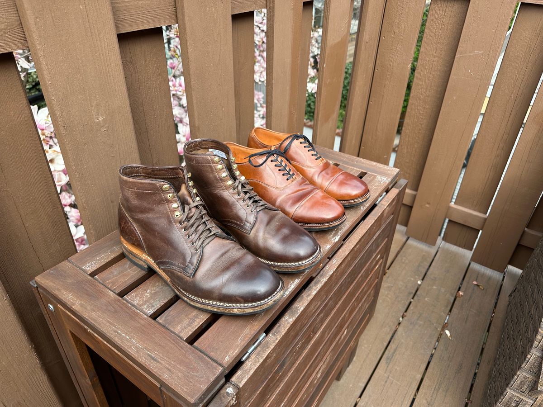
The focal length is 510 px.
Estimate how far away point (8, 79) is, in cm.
78.1
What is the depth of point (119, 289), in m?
0.807
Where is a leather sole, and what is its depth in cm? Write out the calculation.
Pixel: (197, 300)
Edges: (122, 248), (264, 310)
Size in pixels = sqrt((264 - 122)^2 + (310 - 248)^2) = 155 px
Physical size: about 23.3 cm
Distance = focal length * physical size / size in pixels = 510 * 23.3 / 155 = 76.7 cm
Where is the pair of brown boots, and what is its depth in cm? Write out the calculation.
Pixel: (218, 242)
Edges: (120, 183), (304, 269)
Size in pixels = sqrt((304 - 120)^2 + (269 - 183)^2) = 203 px
Physical size: about 32.2 cm
Distance = focal length * physical size / size in pixels = 510 * 32.2 / 203 = 80.9 cm
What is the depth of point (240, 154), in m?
0.986
